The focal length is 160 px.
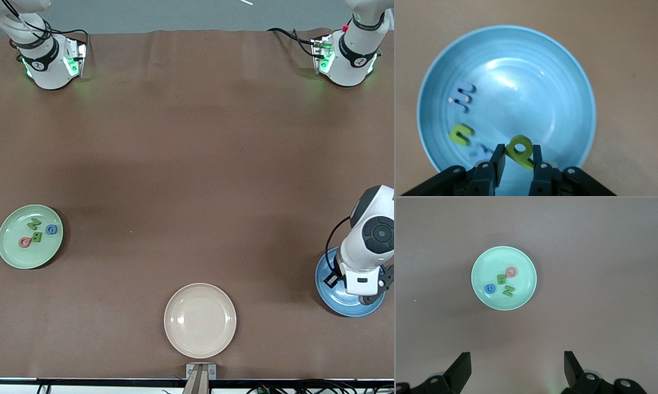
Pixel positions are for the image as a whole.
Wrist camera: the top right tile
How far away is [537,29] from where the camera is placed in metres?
0.198

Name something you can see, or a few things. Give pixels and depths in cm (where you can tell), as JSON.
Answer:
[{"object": "pale blue letter", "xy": [461, 96], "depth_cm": 19.3}, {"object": "blue plate", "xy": [559, 82], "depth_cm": 18.7}, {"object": "lime green looped letter", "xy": [520, 149]}]

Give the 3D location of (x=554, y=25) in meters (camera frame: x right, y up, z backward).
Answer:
(0.033, 0.093, -0.197)

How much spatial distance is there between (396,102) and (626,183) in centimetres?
31.4

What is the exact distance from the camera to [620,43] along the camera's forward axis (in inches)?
7.65

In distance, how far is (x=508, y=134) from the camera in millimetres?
196

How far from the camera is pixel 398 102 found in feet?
0.682

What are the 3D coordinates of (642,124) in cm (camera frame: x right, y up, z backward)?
(14.1, -3.1, -19.5)

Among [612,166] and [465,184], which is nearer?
[465,184]

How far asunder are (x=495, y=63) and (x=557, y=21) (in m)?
0.094

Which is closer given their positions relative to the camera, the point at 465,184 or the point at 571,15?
the point at 465,184

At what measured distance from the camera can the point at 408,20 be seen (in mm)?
205

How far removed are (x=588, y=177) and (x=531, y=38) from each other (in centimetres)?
14.4

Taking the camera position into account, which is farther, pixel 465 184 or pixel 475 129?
pixel 475 129

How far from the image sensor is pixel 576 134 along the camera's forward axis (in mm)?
181

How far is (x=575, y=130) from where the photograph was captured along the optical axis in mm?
182

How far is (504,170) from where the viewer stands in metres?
0.196

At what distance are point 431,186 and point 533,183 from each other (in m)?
0.061
